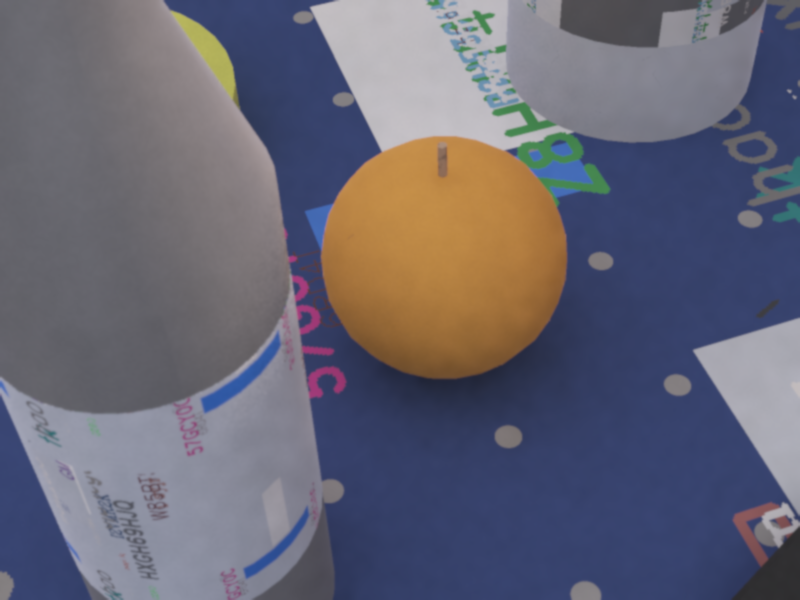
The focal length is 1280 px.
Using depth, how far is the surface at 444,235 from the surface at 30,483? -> It comes to 13.4 cm.
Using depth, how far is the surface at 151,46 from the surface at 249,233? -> It comes to 3.7 cm.
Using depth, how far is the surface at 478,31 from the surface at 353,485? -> It comes to 20.5 cm.
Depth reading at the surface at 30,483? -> It's roughly 35.5 cm from the lens.
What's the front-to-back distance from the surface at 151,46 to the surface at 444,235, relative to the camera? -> Looks like 13.4 cm.
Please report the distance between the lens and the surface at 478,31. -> I'd estimate 48.3 cm.
